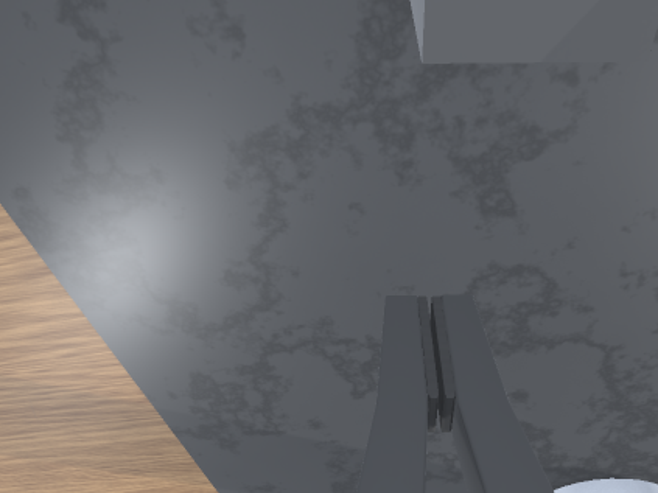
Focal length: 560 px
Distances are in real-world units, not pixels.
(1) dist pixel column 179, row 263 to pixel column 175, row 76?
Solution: Around 7.5 centimeters.
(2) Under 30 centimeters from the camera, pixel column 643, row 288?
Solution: Yes.
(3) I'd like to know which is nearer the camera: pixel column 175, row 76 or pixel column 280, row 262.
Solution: Pixel column 175, row 76.
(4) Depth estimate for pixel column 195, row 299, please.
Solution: Around 22.5 centimeters.
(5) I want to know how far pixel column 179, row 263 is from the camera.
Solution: Around 21.3 centimeters.
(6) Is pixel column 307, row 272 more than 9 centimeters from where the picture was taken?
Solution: Yes.
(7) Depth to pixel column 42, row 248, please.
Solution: Around 21.2 centimeters.
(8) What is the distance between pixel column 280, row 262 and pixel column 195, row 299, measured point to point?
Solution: Around 4.1 centimeters.
